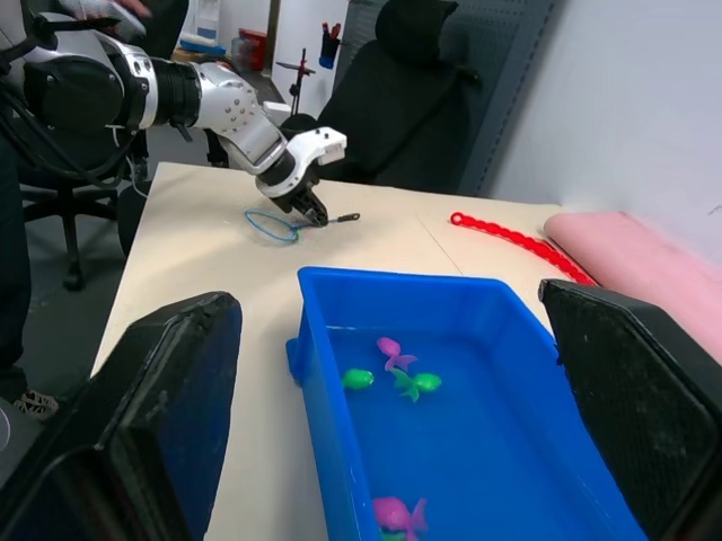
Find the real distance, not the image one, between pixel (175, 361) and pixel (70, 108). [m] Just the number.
0.350
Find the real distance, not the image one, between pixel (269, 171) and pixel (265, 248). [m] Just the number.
0.089
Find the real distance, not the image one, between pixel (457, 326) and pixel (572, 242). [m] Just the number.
0.418
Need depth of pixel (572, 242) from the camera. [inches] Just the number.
28.3
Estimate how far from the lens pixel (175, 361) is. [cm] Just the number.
6.5
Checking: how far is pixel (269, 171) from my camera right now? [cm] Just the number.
49.5
